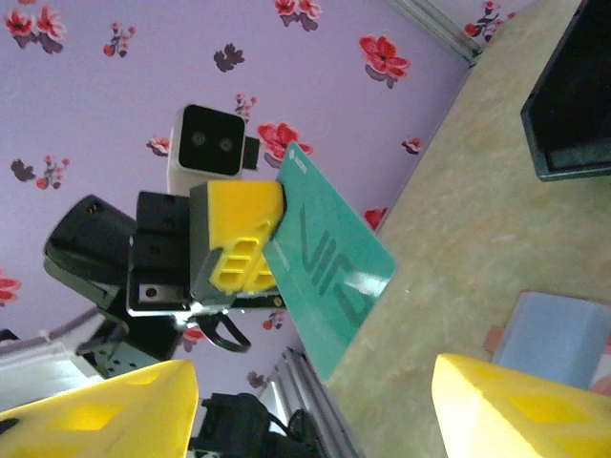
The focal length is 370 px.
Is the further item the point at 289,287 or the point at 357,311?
the point at 289,287

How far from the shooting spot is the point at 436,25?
0.756 metres

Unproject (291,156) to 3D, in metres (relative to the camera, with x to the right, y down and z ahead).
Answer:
(-0.007, -0.031, 0.159)

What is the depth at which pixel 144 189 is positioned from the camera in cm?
69.3

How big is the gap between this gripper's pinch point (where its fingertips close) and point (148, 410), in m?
0.040

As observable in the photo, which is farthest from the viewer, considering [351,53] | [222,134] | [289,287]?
[351,53]

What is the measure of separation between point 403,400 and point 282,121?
543 millimetres

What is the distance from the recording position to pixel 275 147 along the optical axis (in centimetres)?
73.2

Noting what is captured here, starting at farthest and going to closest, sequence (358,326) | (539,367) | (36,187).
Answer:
(36,187) > (539,367) > (358,326)

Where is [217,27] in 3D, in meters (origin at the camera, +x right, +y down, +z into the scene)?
(-0.171, -0.381, 0.694)

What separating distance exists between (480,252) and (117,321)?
1.177 feet

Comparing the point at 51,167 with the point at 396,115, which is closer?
the point at 51,167

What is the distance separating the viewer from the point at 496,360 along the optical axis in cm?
29.4

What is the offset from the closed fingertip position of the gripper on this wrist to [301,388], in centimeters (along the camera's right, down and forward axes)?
(-1.3, 22.5, 51.6)

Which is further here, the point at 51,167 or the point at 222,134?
the point at 51,167

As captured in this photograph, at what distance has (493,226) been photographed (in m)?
0.406

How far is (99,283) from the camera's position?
259 mm

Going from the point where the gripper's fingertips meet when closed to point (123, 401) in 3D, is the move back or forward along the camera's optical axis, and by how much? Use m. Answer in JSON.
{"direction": "back", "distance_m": 0.023}

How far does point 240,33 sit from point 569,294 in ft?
2.234

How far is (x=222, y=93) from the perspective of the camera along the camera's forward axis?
706 mm

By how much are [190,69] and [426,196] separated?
1.598 feet

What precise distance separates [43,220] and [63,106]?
20.7cm

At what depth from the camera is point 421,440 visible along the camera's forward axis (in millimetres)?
336

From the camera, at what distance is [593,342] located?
9.48 inches

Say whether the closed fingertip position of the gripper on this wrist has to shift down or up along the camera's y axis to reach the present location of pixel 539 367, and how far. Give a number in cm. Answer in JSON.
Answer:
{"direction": "down", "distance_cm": 6.2}

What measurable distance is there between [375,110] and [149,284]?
66.9cm

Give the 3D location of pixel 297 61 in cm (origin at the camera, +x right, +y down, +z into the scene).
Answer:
(-2.1, -33.1, 72.8)
